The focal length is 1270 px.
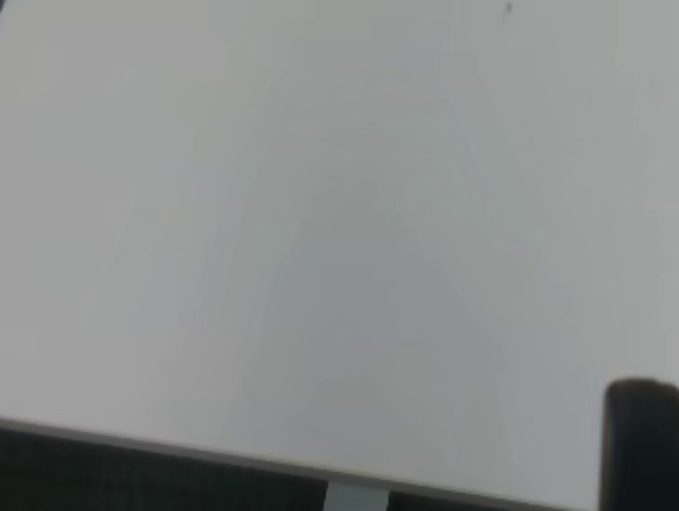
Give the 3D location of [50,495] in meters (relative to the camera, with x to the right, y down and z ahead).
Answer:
(-0.277, 0.231, 1.287)

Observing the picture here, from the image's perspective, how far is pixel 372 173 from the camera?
0.524 metres

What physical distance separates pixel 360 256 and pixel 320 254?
0.62 inches

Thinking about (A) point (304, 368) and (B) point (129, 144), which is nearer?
(A) point (304, 368)

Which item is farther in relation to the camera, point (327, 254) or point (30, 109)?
point (30, 109)

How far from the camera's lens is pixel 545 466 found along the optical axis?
1.543 ft

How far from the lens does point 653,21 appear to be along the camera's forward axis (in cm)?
54.4

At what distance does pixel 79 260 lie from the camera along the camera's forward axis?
1.699ft

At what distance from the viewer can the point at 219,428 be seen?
1.594 ft

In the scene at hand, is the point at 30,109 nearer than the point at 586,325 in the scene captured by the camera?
No

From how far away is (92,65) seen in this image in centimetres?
55.5

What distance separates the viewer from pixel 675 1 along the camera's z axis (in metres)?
0.547

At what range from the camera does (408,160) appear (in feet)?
1.724

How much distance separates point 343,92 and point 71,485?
0.844 metres

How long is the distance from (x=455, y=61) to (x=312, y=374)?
0.498ft

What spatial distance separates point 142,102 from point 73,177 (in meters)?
0.043

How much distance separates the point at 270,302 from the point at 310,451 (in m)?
0.062

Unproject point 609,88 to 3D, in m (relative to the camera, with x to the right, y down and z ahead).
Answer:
(0.115, -0.071, 0.532)

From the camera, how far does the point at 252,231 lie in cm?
51.8

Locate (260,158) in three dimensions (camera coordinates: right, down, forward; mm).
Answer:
(-33, -40, 531)
